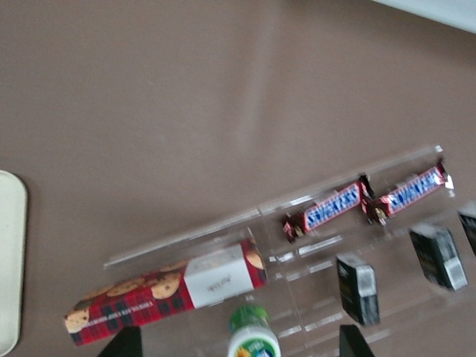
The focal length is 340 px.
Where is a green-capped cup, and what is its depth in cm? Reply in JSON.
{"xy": [253, 347], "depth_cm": 35.3}
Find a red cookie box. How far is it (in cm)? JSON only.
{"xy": [169, 293], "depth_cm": 39.6}
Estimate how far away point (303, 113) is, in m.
0.50
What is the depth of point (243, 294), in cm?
50.6
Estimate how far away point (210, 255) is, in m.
0.47
